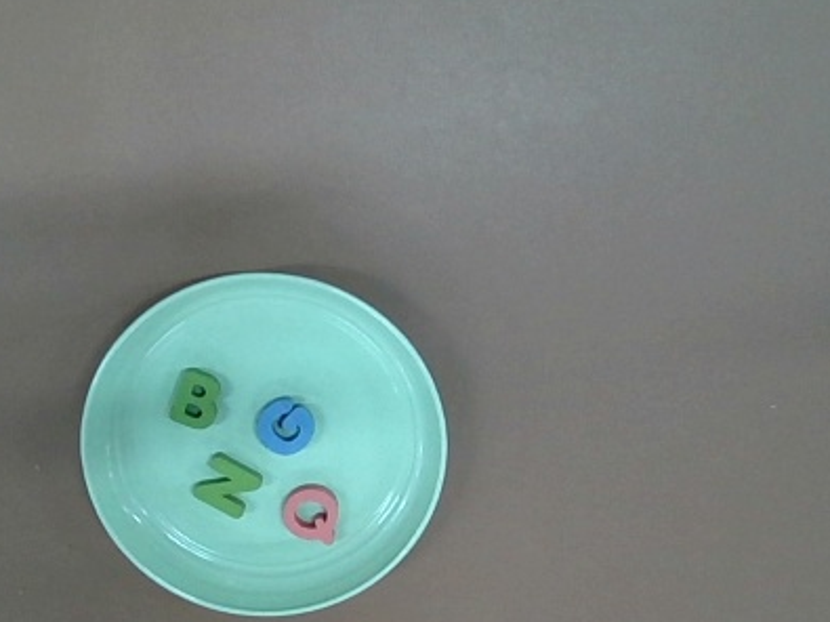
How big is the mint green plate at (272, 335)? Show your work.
Physical size ≈ 19.7 cm
Edge pixels: (80, 444), (446, 444)
Apparent size = 446 − 80 = 366 px
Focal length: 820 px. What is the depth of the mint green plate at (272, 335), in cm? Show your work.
Depth = focal length × physical size / apparent size = 820 × 19.7 / 366 = 44.1 cm
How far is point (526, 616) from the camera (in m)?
0.500
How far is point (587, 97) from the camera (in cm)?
41.7
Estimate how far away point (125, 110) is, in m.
0.413
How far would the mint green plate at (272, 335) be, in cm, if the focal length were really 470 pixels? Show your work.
Depth = focal length × physical size / apparent size = 470 × 19.7 / 366 = 25.3 cm
